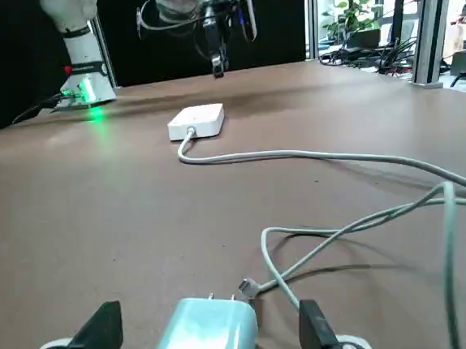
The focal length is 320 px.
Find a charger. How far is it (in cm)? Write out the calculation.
Location: (205, 342)
Endpoints: (158, 342), (256, 342)
Size in pixels = 256 - 158 = 98 px
True size ≈ 4.4 cm
Distance = focal length · true size / size in pixels = 320 · 4.4 / 98 = 14.4 cm
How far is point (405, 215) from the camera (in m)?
0.248
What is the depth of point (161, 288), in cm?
20.9
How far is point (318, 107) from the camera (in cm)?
64.4
